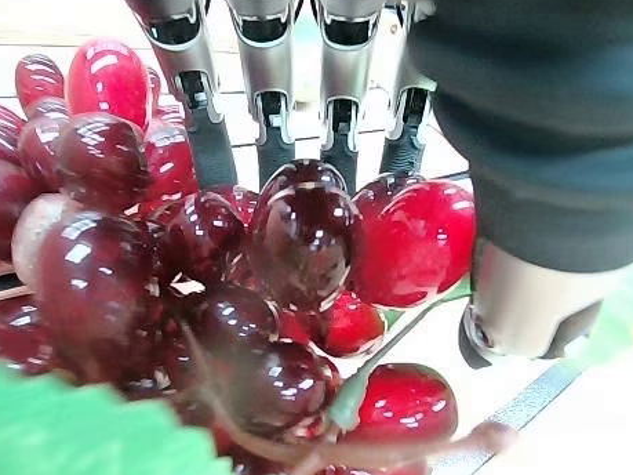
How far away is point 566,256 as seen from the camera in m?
0.062

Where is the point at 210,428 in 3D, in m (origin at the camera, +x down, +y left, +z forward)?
(0.045, 0.025, 0.100)

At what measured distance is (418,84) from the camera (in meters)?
0.129

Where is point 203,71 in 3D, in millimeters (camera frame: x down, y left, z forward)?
(-46, 31, 124)

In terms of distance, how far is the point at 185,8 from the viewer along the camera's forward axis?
10.8cm

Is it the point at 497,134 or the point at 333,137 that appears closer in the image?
the point at 497,134

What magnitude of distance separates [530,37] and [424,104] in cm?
9.3

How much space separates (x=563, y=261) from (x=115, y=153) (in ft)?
0.356

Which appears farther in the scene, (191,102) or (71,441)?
(191,102)

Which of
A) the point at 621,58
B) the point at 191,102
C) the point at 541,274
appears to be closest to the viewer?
the point at 621,58

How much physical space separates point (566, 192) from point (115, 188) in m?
0.108

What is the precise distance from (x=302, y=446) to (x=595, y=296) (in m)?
0.072

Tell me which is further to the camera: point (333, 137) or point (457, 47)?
point (333, 137)

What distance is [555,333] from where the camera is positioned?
74mm

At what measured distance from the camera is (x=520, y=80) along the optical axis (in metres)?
0.049

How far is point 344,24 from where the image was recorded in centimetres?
12.0

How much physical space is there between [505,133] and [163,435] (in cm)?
8.5

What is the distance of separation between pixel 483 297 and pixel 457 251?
14mm

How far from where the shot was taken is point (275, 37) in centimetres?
12.9

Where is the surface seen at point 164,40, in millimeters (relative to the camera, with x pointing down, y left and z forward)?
(-50, 38, 115)

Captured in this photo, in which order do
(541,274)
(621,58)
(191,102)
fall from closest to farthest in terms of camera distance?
(621,58)
(541,274)
(191,102)

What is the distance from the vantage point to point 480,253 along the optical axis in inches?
2.96

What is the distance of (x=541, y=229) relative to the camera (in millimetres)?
61
